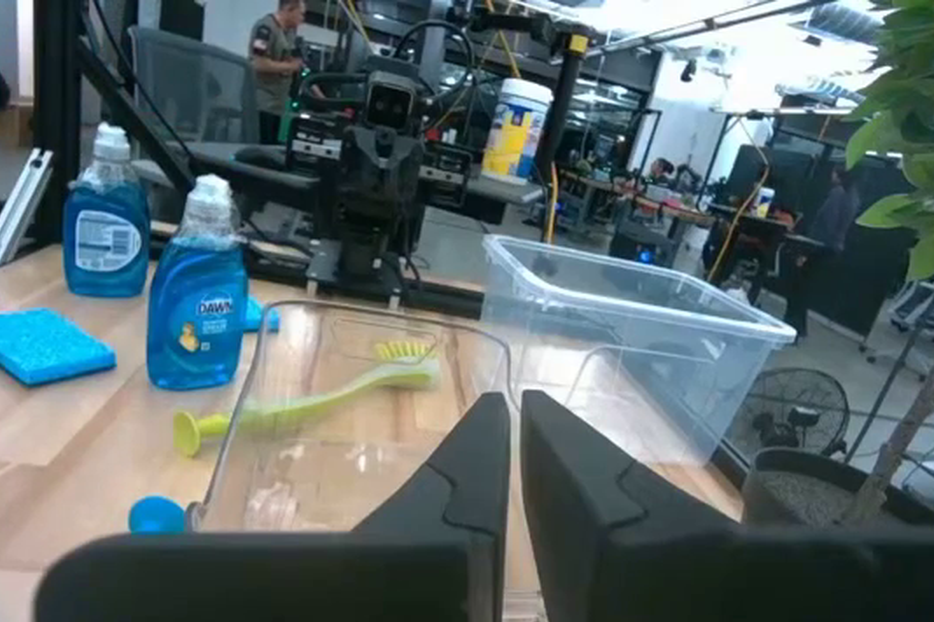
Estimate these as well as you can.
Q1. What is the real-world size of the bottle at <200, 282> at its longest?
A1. 16.5 cm

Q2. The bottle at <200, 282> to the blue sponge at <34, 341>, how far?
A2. 14.2 cm

